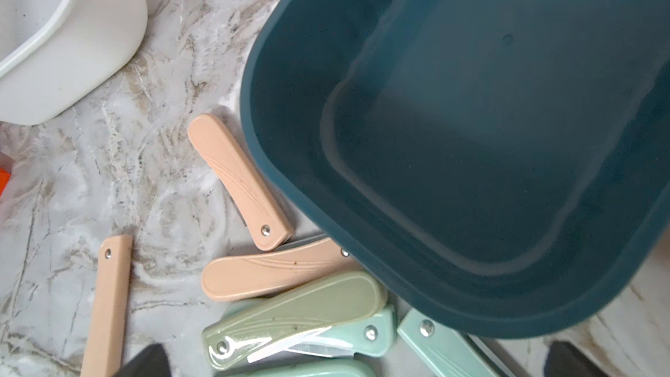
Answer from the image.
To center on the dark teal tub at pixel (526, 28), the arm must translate right.
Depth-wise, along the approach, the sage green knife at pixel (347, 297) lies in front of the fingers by 6.9 centimeters.
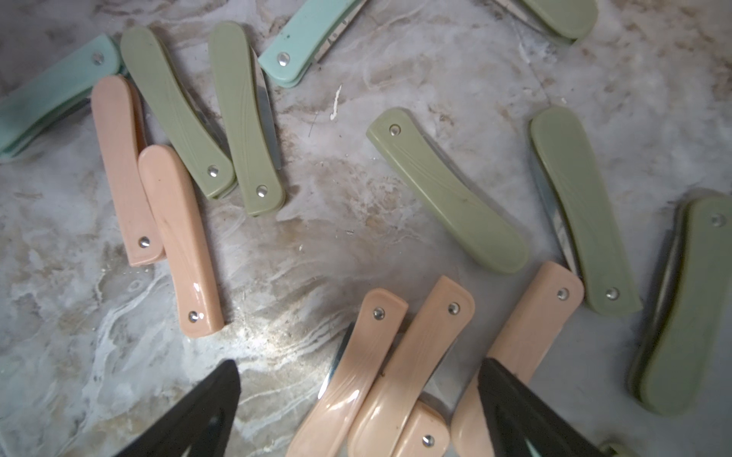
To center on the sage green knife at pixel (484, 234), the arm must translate right.
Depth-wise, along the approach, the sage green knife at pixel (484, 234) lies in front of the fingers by 4.8 centimeters.
